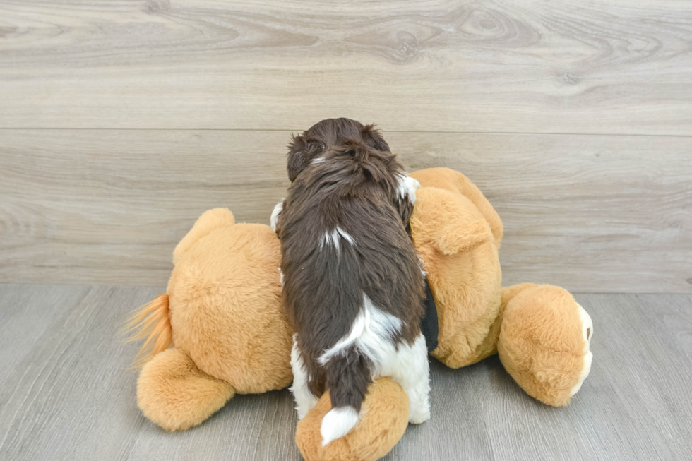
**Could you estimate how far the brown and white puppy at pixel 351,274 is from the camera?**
Roughly 47 cm.

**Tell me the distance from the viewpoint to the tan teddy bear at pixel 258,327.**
Roughly 54 cm.

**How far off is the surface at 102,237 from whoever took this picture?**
Roughly 74 cm.

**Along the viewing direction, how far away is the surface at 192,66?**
Roughly 64 cm.

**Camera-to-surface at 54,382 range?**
Roughly 60 cm.

